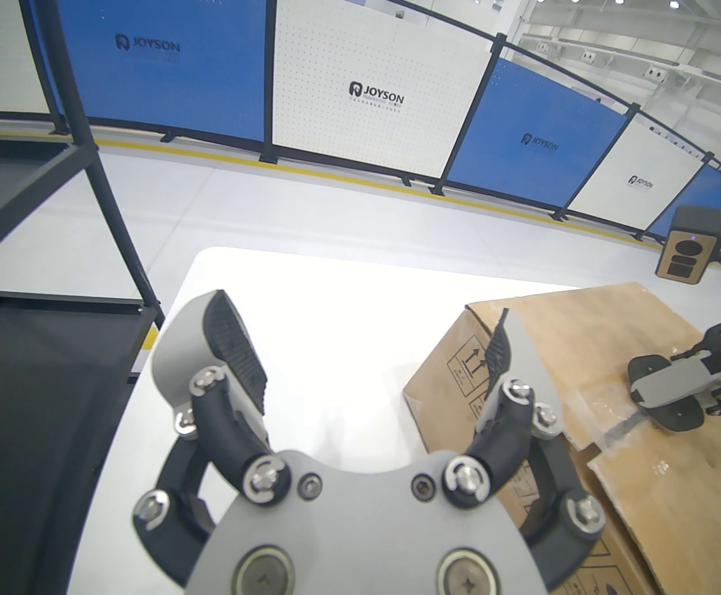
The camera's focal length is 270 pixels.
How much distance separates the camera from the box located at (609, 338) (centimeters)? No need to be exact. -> Approximately 22 cm.
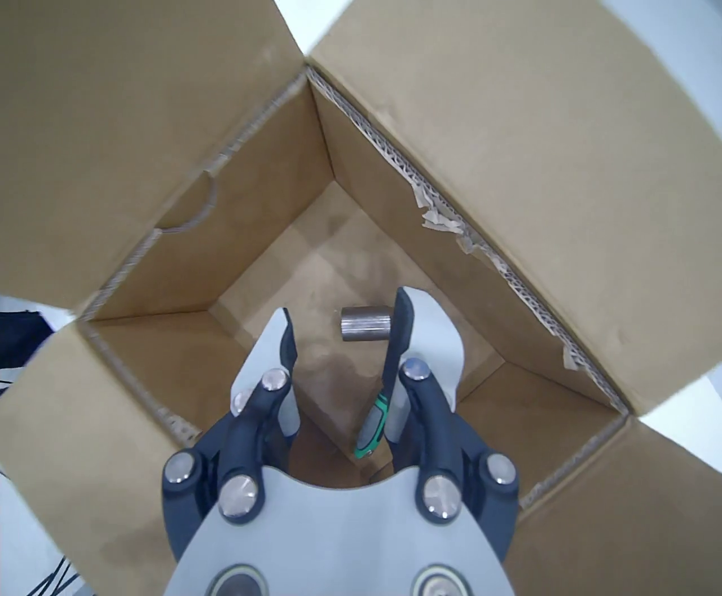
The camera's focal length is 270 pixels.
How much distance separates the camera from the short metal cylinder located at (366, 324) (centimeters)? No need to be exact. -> Approximately 29 cm.
